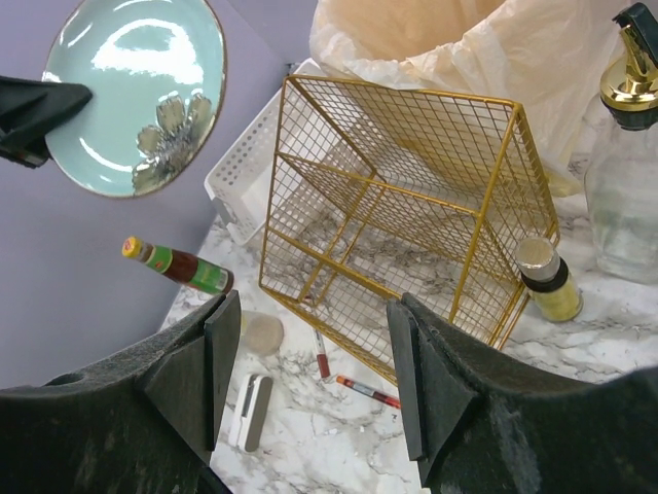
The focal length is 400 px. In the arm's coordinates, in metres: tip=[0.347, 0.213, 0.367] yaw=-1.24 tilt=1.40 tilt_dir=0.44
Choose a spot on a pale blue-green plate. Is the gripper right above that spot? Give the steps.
Pale blue-green plate: at (149, 57)
Going straight down, the gripper lands at: (515, 406)
Error right in the picture ≈ -0.181 m
Error up in the picture ≈ 0.268 m
Picture right, in the arm's axes = (cos(yaw), sin(yaw)) = (cos(-1.24), sin(-1.24)) = (0.325, -0.946)
Picture up, in the arm's axes = (-sin(yaw), cos(yaw)) = (0.946, 0.325)
Move = error right × picture right + error up × picture up = -0.181 × (0.325, -0.946) + 0.268 × (0.946, 0.325) = (0.195, 0.258) m
Target = tip + move = (0.347, 0.213) + (0.195, 0.258) = (0.542, 0.471) m
Length of the move = √(0.195² + 0.258²) = 0.323 m
Lined up (within 0.02 m)? 0.323 ≥ 0.02, so no
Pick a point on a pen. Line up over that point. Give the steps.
Pen: at (345, 381)
Going straight down, the gripper lands at: (515, 406)
Error right in the picture ≈ -0.197 m
Error up in the picture ≈ 0.045 m
Picture right, in the arm's axes = (cos(yaw), sin(yaw)) = (cos(-1.24), sin(-1.24)) = (0.325, -0.946)
Picture up, in the arm's axes = (-sin(yaw), cos(yaw)) = (0.946, 0.325)
Move = error right × picture right + error up × picture up = -0.197 × (0.325, -0.946) + 0.045 × (0.946, 0.325) = (-0.021, 0.201) m
Target = tip + move = (0.347, 0.213) + (-0.021, 0.201) = (0.326, 0.414) m
Length of the move = √((-0.021)² + 0.201²) = 0.202 m
Lined up to begin with (within 0.02 m)? 0.202 ≥ 0.02, so no
